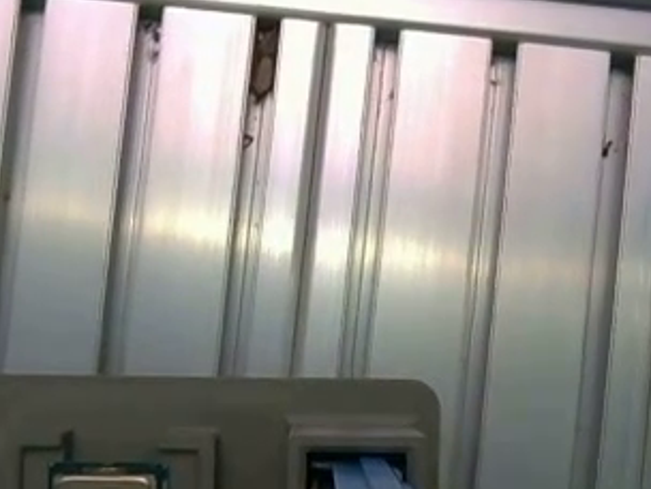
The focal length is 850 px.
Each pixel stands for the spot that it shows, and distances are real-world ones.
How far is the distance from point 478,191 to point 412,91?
4.1cm

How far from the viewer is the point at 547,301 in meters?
0.283

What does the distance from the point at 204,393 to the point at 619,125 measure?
0.548 feet

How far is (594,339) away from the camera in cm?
28.2

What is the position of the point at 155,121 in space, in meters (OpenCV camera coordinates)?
(-0.057, -0.041, 0.291)

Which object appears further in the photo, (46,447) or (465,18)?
(465,18)

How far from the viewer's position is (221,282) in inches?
11.11

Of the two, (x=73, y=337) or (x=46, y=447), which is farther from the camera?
(x=73, y=337)

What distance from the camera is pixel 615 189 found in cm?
29.0

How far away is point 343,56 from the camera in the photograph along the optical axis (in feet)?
0.963

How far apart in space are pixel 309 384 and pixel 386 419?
2.7 centimetres

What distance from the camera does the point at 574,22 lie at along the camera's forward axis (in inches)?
11.58

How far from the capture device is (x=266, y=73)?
0.965 ft

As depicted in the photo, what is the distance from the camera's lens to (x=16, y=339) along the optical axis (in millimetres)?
280

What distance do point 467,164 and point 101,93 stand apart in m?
0.125

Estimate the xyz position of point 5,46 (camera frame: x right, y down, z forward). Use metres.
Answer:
(-0.108, -0.067, 0.294)

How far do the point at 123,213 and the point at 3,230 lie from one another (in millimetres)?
41

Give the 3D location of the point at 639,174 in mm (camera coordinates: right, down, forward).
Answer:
(106, -23, 290)

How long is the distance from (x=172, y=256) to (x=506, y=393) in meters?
0.120

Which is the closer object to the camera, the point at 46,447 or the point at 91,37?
the point at 46,447

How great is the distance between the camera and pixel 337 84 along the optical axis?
0.959ft
